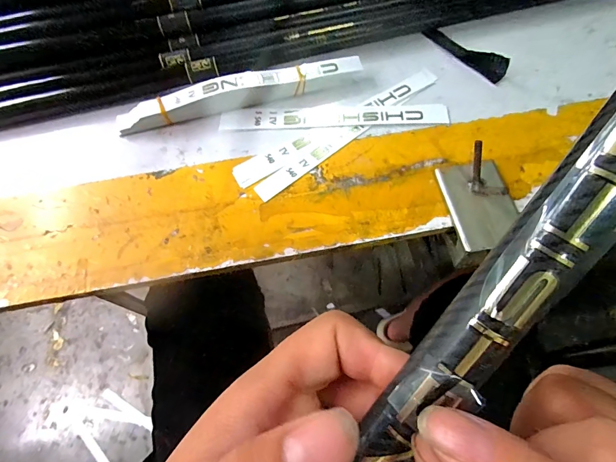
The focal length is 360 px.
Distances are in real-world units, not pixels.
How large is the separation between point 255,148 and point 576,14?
399 mm

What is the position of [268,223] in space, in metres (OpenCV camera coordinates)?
(-0.036, -0.007, 0.322)

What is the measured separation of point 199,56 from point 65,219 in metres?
0.212

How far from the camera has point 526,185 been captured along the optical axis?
32.4 cm

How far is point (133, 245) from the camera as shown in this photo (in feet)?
1.044

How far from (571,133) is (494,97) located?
0.257 feet

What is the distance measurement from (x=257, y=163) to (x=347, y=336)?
253mm

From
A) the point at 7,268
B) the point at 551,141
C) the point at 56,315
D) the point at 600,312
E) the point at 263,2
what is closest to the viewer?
the point at 7,268

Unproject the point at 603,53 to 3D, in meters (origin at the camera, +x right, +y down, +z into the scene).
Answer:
(0.316, -0.190, 0.382)

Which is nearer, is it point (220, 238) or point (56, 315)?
point (220, 238)

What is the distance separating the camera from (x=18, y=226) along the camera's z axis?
33.1 cm

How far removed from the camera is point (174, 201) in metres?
0.334

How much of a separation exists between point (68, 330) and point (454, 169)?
1.102 meters

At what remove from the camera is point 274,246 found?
0.313 meters

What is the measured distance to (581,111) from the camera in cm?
35.1

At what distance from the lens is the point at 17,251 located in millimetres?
318

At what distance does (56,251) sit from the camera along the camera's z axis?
0.319 metres

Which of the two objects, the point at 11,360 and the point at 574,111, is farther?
the point at 11,360

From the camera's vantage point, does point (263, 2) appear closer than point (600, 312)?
Yes

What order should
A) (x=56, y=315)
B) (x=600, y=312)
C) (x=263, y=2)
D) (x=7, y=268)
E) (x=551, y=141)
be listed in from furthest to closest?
(x=56, y=315), (x=600, y=312), (x=263, y=2), (x=551, y=141), (x=7, y=268)

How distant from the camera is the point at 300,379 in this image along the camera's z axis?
0.120m

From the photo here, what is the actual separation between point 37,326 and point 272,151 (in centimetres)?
105.8

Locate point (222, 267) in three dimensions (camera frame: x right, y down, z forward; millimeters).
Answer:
(-74, 31, 307)
